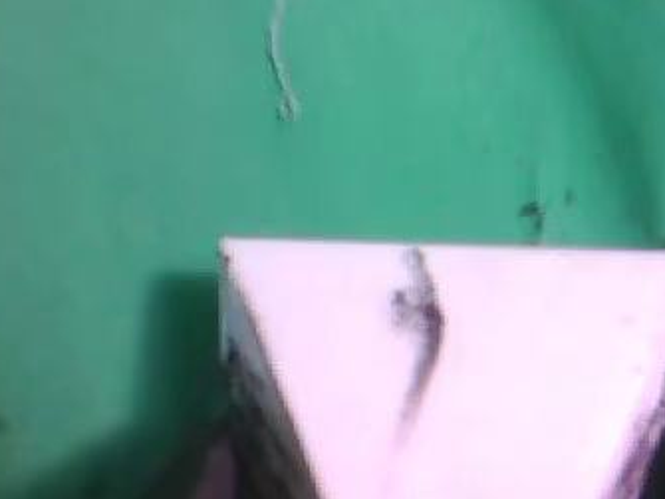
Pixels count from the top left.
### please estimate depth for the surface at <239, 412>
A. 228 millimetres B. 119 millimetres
B

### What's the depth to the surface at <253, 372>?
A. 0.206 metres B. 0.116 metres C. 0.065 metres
B

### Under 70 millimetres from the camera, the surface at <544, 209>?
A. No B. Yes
A

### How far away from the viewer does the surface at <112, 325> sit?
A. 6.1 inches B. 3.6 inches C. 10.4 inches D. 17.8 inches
A

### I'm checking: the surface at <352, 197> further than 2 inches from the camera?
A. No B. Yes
B

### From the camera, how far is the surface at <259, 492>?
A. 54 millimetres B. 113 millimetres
B

